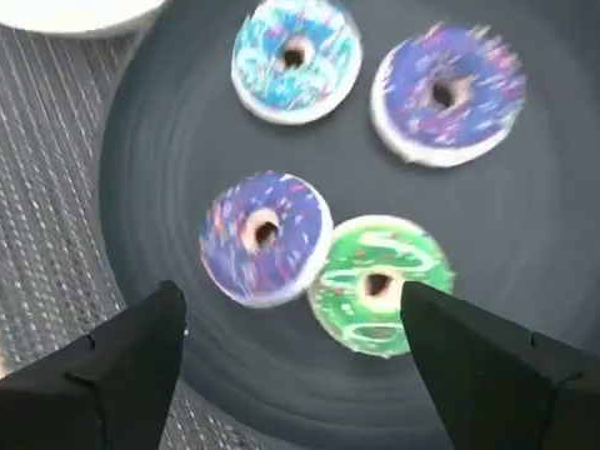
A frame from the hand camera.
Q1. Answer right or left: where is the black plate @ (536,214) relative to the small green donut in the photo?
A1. right

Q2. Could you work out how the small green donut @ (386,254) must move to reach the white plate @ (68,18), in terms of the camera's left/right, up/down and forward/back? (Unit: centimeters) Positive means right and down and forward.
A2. [-12.5, -9.7, 2.7]

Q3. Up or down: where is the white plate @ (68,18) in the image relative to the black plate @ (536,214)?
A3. up

